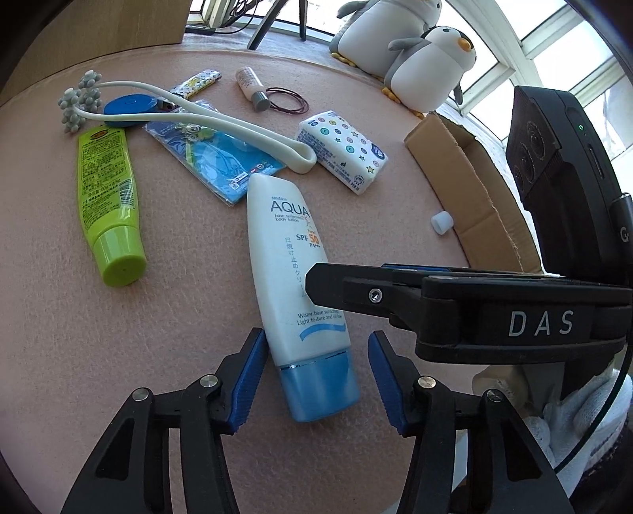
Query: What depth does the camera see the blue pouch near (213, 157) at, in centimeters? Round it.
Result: ~15 cm.
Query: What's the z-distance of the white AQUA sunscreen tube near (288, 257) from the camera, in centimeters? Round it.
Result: ~12 cm.
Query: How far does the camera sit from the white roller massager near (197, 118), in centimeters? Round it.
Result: ~13 cm.
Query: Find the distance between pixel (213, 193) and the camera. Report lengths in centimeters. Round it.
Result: ~14 cm.
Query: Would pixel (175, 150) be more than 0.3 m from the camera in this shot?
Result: No.
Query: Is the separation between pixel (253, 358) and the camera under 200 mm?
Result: Yes.
